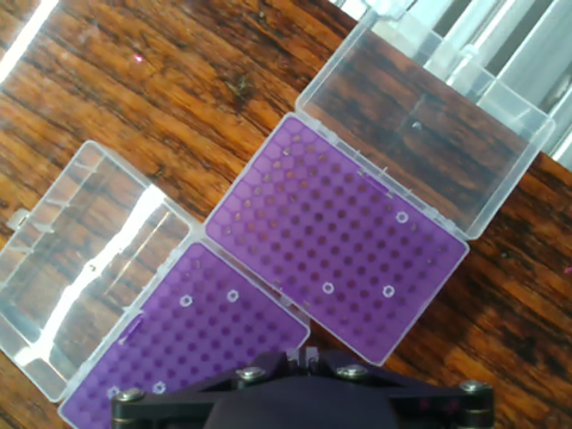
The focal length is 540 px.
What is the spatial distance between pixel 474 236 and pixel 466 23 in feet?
0.441

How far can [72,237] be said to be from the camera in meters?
0.343

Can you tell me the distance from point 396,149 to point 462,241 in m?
0.076

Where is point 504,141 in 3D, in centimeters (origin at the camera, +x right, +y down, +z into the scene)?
(13.2, -4.4, 32.0)

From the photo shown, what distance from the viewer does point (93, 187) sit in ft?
1.120

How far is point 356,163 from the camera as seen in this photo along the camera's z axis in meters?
0.286

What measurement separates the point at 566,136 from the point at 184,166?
23.5 centimetres

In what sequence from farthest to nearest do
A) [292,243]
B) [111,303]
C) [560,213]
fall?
[111,303], [560,213], [292,243]

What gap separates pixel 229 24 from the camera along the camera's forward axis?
0.336 metres

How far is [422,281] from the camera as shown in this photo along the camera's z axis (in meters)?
0.281

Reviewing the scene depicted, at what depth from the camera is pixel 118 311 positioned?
0.340m

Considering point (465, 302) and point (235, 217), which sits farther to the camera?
point (465, 302)

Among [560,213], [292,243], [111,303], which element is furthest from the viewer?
[111,303]

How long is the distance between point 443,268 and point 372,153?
8.7 centimetres

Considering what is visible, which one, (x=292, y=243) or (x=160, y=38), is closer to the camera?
(x=292, y=243)

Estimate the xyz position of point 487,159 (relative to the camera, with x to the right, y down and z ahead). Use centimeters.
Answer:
(12.3, -3.4, 32.1)

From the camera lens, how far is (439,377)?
0.326 metres

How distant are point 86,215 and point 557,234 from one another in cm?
28.9

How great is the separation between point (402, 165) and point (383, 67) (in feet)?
0.200

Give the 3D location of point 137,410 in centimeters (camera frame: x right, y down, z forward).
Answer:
(-3.1, 4.1, 11.5)

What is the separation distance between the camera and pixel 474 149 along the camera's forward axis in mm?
322

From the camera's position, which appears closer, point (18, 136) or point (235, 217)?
point (235, 217)

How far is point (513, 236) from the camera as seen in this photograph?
0.322 m
